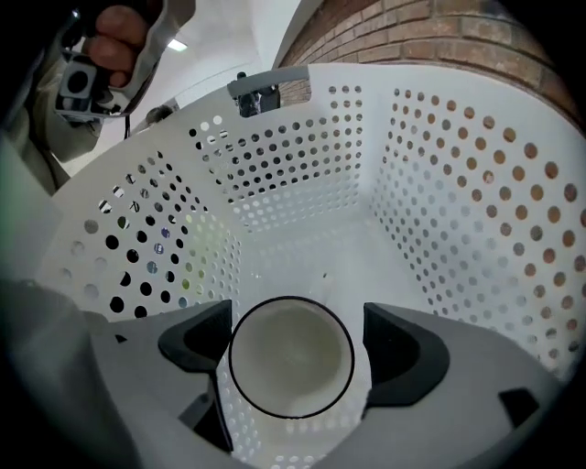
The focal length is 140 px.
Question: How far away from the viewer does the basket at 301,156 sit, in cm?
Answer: 15.2

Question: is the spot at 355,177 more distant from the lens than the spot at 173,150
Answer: yes

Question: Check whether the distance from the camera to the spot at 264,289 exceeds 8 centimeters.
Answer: yes

